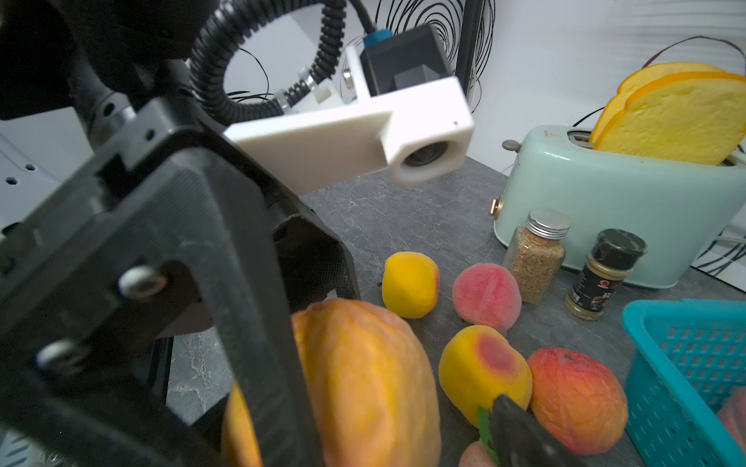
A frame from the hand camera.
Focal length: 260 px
Operator: If the camera had to face away from the ribbed metal lid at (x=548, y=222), which way would it rotate, right or left?
Robot: left
Operator: With pixel x increasing to the right, is the teal basket at (x=666, y=365)'s x-coordinate minus the image centre's x negative or positive?
Robot: positive
